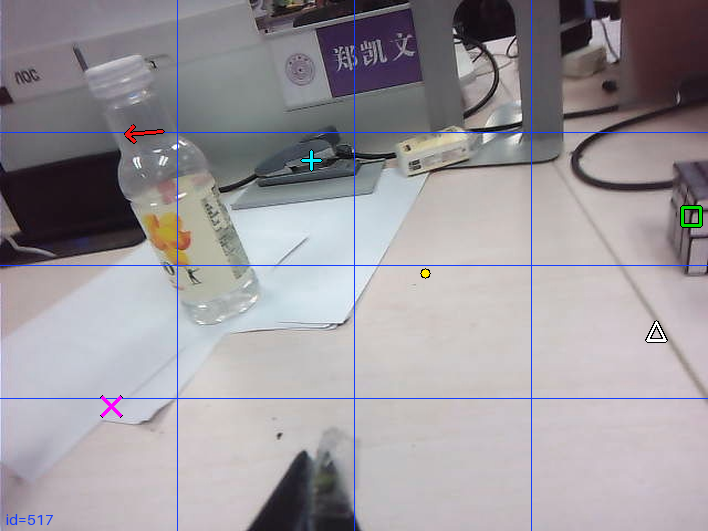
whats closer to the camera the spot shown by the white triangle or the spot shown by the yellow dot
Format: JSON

{"value": "spot shown by the white triangle"}

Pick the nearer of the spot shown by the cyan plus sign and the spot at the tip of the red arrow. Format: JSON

{"value": "spot at the tip of the red arrow"}

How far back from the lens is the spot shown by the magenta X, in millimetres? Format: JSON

{"value_mm": 356}

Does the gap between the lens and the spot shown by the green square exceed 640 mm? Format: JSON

{"value": false}

